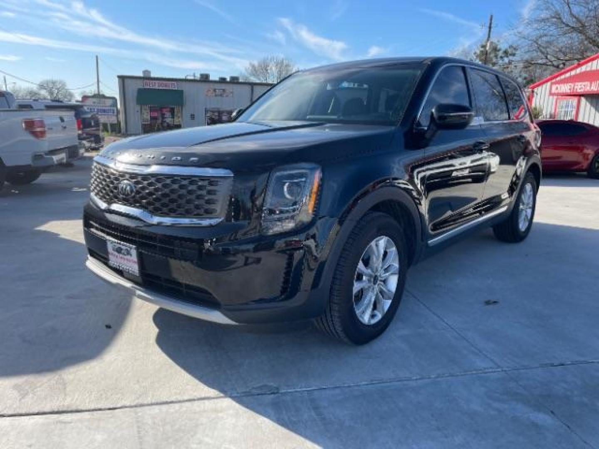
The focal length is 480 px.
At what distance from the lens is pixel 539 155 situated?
222 inches

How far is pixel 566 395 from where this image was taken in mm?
2576

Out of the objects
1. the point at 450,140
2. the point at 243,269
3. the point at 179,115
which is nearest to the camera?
the point at 243,269

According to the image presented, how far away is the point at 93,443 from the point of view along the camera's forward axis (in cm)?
217

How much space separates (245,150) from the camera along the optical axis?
251cm

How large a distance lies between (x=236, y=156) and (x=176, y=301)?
85 centimetres

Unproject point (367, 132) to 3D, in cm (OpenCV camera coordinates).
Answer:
(43, -58, 302)

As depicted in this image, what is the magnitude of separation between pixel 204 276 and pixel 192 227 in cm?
26

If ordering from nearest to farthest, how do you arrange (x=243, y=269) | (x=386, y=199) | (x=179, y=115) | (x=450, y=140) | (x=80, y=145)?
(x=243, y=269), (x=386, y=199), (x=450, y=140), (x=80, y=145), (x=179, y=115)

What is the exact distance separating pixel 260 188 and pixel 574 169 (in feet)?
40.5

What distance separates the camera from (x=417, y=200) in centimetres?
325

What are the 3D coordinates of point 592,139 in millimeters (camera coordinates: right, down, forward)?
(7418, -2156, 12062)

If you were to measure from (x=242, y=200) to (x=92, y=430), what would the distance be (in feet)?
4.30

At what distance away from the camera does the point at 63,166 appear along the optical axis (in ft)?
41.3

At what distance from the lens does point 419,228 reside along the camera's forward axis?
3.33 metres

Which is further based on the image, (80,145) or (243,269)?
(80,145)

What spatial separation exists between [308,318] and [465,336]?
1.28 m

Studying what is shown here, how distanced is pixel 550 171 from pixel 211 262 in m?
12.6

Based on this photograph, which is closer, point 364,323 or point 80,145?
point 364,323

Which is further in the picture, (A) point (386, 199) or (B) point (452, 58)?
(B) point (452, 58)

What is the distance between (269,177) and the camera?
2402mm

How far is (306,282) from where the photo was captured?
2.46 meters

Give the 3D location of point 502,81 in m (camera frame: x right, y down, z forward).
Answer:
(2.14, -1.51, 5.00)
